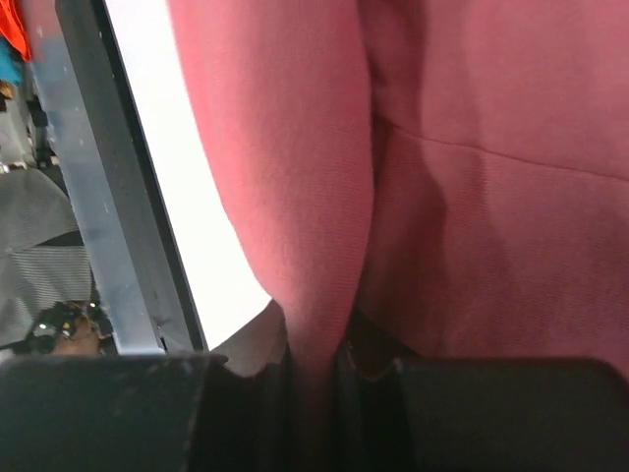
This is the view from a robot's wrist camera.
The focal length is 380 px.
Q1. What's the camera depth reading for the surface at <25, 132>?
A1. 87.5 cm.

Q2. Depth estimate for the surface at <251, 293>, please.
A2. 23.2 cm.

Q3. From this vantage point, how far off is the surface at <310, 285>?
A3. 9.8 cm.

